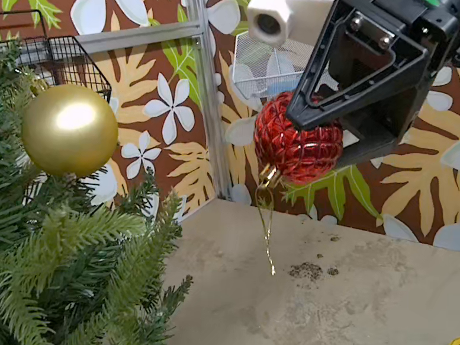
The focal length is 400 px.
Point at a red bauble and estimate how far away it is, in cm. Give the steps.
Location: (302, 155)
Edge pixels: (257, 115), (333, 167)
Apparent span = sqrt((333 - 257)^2 + (167 - 115)^2) = 92 px
True span ≈ 5.5 cm
Distance = focal length * true span / apparent span = 400 * 5.5 / 92 = 23.9 cm
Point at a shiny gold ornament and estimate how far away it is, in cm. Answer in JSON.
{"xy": [70, 132], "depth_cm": 24.1}
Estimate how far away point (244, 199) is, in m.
1.032
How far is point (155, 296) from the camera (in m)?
0.282
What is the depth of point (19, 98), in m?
0.275
